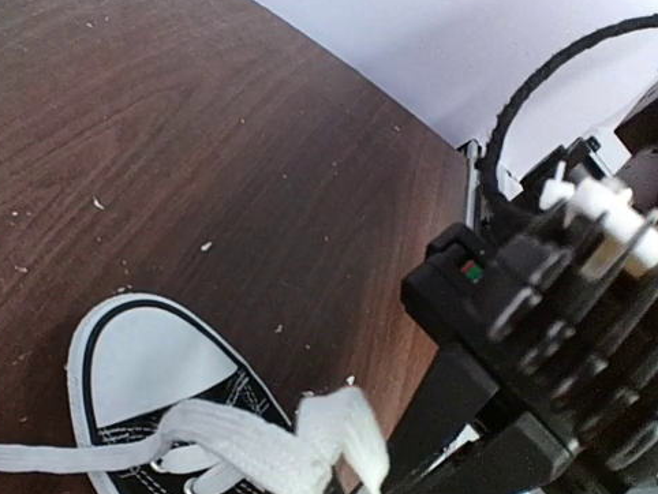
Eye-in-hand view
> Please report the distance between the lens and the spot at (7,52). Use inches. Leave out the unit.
10.0
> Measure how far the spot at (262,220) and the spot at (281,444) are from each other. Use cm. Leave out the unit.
23.5
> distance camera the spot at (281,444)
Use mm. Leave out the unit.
77
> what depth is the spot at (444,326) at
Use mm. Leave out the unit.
124
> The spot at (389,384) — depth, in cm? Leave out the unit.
28.1
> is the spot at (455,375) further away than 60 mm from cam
yes
